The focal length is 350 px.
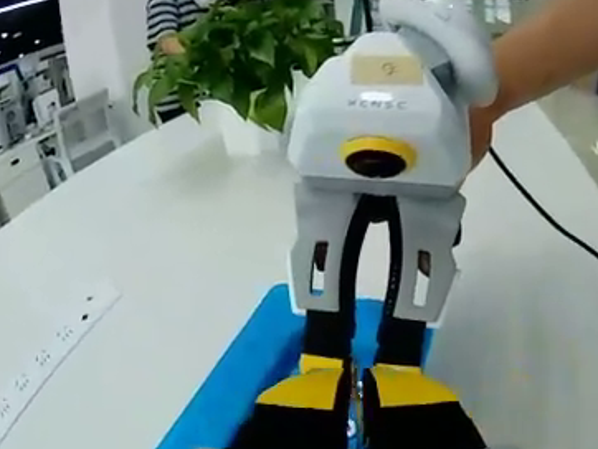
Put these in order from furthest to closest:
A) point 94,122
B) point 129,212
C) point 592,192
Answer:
point 94,122 > point 129,212 > point 592,192

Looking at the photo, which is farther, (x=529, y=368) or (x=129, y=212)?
(x=129, y=212)

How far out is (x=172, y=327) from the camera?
1.037 feet

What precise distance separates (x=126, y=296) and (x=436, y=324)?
34.5cm

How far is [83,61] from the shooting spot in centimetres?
263.3

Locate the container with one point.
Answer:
(233, 383)

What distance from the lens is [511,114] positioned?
0.712 metres

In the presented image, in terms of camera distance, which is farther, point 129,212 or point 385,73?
point 129,212

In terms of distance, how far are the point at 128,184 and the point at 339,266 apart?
65.6 cm

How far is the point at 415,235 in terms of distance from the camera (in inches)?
6.20

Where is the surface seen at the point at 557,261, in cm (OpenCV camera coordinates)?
(26.2, 4.2, 28.5)

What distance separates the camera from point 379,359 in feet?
0.490

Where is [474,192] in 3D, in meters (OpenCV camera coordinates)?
(0.238, -0.043, 0.431)

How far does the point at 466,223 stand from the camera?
1.232 feet

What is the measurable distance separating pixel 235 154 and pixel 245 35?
0.258 m

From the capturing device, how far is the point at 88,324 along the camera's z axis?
0.330m

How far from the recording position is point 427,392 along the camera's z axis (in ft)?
0.267

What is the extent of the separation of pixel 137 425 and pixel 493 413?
0.265 metres
